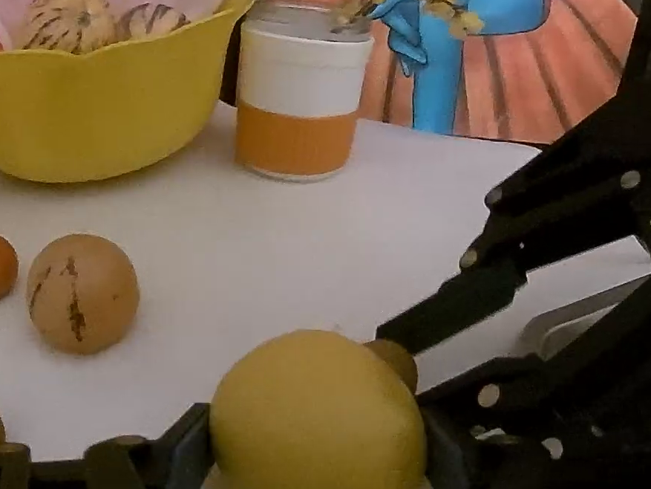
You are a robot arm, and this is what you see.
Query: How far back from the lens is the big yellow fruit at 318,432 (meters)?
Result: approximately 0.125 m
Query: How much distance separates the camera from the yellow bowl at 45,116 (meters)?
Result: approximately 0.242 m
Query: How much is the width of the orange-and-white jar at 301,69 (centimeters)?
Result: approximately 7.6 cm
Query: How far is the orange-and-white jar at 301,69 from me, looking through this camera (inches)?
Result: approximately 11.8 in
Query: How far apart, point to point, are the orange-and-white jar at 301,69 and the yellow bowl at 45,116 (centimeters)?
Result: approximately 14.4 cm
